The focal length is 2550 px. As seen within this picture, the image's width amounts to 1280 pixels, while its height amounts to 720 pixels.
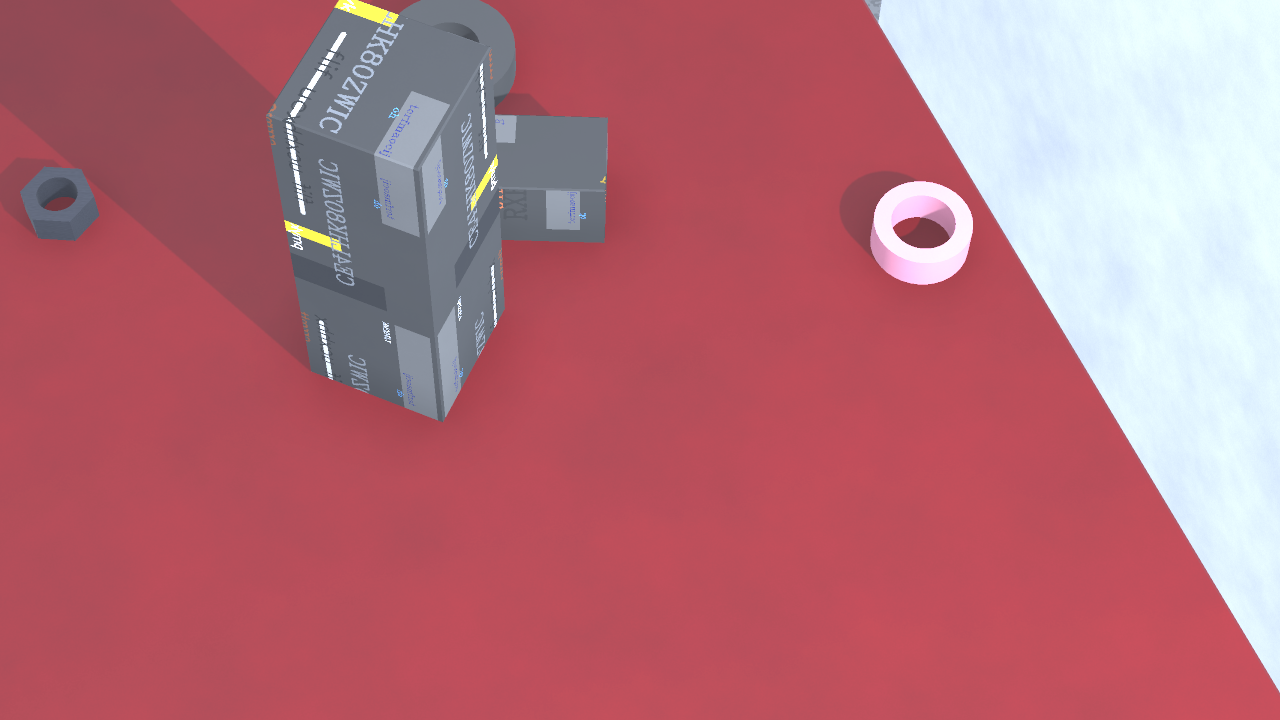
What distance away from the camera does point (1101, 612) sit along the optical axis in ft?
3.847

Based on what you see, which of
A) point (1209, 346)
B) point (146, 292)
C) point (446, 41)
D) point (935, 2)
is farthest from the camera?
point (935, 2)

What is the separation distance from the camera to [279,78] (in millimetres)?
1324

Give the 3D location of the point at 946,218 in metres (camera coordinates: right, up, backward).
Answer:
(0.153, 0.071, -1.275)

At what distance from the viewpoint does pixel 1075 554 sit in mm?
1188

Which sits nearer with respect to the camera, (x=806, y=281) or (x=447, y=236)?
(x=447, y=236)

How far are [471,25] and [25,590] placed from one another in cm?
37.2

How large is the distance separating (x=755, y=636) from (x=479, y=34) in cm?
35.9

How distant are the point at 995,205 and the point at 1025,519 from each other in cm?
49.2

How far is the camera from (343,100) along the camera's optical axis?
3.478 feet

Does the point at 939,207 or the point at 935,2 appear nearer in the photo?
the point at 939,207

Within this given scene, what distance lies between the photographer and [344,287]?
1.149 metres

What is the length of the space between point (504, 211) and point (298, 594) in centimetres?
21.8

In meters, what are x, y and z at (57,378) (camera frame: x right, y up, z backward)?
(-0.280, -0.009, -1.228)

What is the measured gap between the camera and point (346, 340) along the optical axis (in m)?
1.190

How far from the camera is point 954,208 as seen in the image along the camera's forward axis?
1.266 meters

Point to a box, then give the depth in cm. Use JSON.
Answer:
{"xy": [552, 177], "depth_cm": 123.9}

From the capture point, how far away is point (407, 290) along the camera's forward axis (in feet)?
3.699
